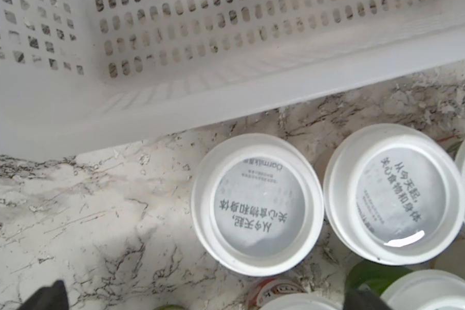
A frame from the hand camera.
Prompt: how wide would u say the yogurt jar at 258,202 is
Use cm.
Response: Approximately 6.8 centimetres.

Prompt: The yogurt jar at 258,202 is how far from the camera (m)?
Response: That's 0.189 metres.

